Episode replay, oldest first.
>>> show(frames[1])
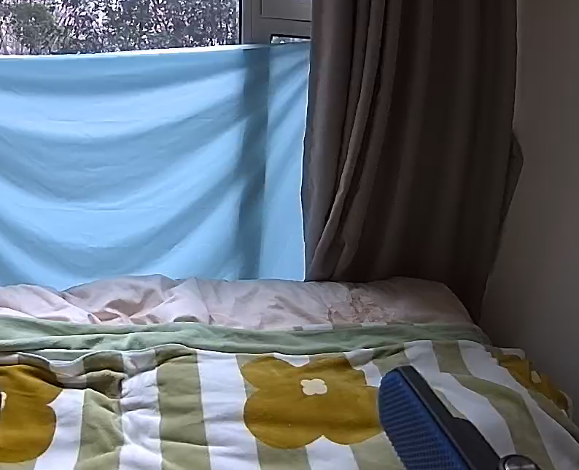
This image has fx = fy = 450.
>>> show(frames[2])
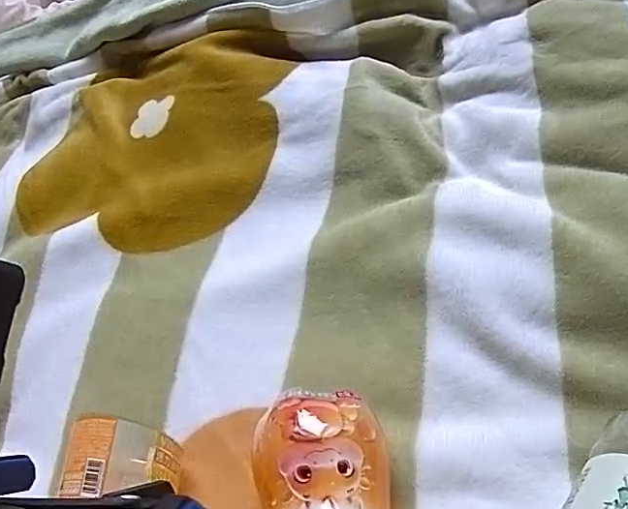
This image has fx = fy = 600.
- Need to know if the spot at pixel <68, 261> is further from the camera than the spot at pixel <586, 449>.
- yep
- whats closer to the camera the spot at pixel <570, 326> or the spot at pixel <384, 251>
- the spot at pixel <570, 326>
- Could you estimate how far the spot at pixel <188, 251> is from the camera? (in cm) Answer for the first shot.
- approximately 124cm
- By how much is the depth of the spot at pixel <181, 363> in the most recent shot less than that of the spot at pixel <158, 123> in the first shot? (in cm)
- 76cm
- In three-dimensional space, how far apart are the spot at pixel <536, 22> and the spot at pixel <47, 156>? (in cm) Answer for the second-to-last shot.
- approximately 129cm
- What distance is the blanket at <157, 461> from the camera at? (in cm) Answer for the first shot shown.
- approximately 59cm
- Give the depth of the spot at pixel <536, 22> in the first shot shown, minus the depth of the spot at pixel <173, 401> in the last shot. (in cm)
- 57cm
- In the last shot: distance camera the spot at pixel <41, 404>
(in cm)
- approximately 34cm
